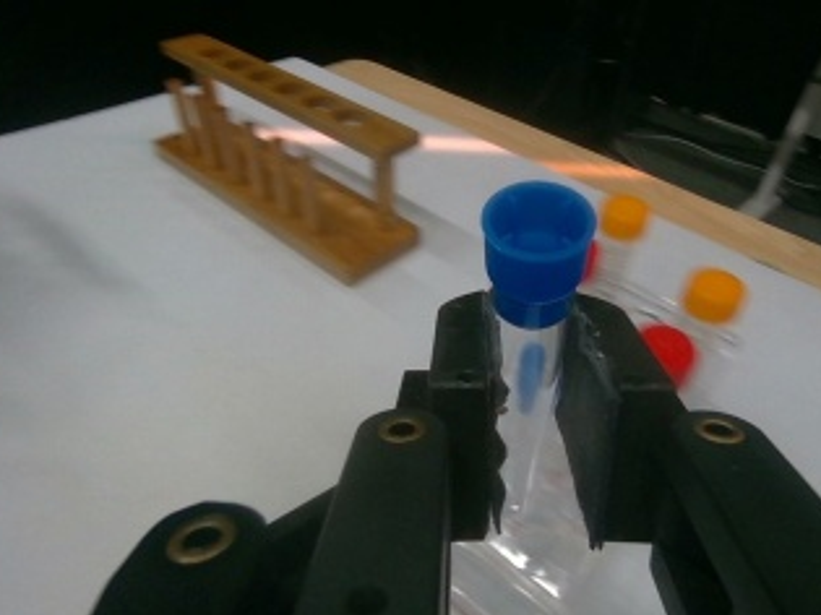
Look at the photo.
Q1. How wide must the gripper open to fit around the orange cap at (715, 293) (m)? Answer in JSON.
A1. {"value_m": 0.020}

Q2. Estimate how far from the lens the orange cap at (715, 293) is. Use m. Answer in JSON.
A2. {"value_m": 0.198}

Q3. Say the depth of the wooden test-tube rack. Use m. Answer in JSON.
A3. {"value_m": 0.390}

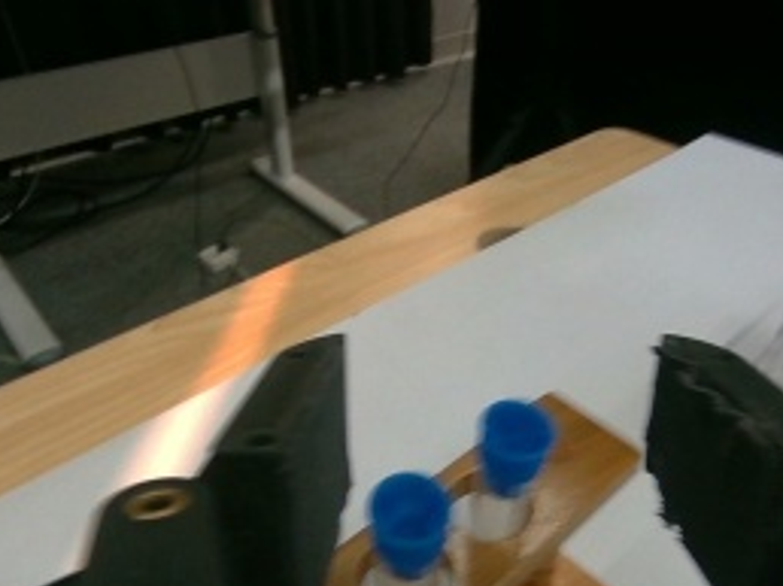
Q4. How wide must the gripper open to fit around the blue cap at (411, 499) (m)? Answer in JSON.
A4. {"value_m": 0.014}

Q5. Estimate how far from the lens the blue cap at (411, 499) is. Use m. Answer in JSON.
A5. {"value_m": 0.128}

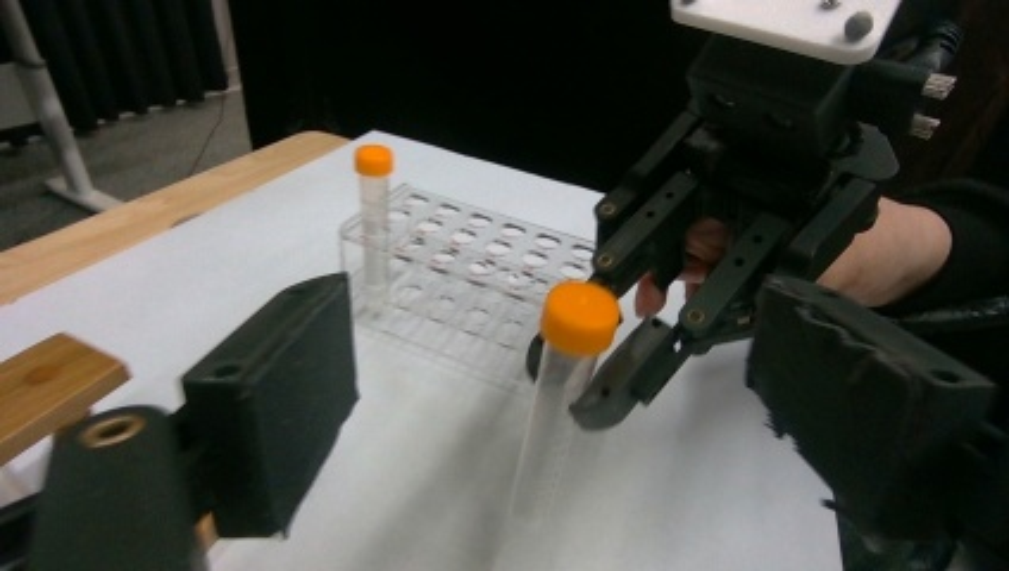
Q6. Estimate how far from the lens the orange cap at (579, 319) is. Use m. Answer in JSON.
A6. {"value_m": 0.140}

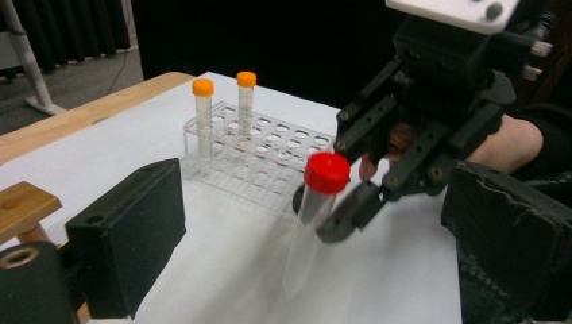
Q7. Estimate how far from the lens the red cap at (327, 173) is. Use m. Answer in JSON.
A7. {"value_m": 0.136}

